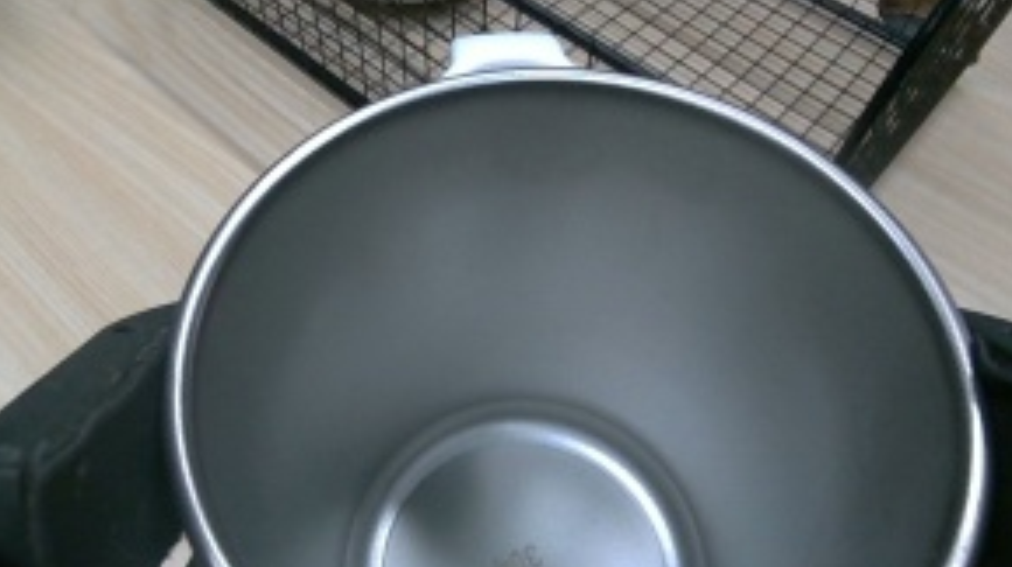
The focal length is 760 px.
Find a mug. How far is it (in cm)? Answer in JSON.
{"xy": [569, 390], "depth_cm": 12.7}
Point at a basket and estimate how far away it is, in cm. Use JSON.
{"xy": [723, 12], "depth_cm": 37.0}
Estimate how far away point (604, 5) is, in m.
0.370
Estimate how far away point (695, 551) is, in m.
0.112
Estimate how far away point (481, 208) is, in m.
0.103
